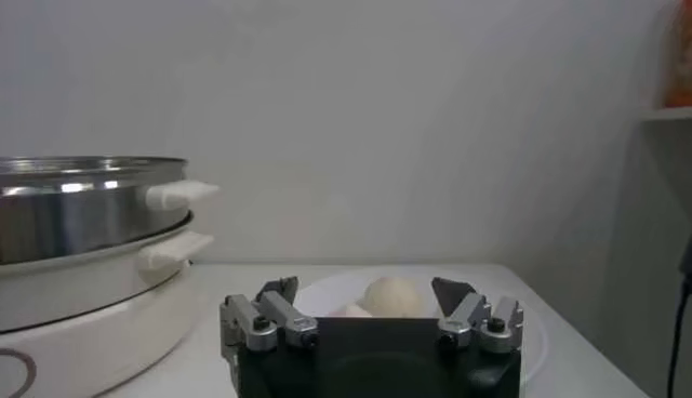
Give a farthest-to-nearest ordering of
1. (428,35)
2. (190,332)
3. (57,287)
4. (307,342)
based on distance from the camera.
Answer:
(428,35)
(190,332)
(57,287)
(307,342)

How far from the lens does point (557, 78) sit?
2.042ft

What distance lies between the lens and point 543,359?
38.3 cm

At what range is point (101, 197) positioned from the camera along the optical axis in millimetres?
305

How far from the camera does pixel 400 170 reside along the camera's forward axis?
2.174 ft

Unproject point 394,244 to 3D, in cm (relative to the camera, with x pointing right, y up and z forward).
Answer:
(8.4, -8.4, 67.2)

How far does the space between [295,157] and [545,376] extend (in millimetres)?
510

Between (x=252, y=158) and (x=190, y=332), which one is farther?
(x=252, y=158)

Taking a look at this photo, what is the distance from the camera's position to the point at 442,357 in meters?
0.140

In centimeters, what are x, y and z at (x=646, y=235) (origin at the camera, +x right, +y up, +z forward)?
(56.2, -6.6, 66.5)

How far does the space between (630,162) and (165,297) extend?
2.559ft

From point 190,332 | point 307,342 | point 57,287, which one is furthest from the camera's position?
point 190,332

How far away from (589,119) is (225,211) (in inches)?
27.46

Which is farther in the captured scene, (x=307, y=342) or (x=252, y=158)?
(x=252, y=158)

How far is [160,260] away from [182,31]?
49.2 centimetres

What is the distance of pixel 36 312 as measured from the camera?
0.287m

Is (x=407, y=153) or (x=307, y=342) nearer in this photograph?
(x=307, y=342)

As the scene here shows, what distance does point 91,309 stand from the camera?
0.316 meters

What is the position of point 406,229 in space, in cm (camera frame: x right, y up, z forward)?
(10.6, -5.5, 67.1)

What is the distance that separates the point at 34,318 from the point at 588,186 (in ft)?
2.626

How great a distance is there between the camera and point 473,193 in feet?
2.176

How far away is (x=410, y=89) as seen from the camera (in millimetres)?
638

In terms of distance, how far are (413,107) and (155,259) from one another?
48.3cm
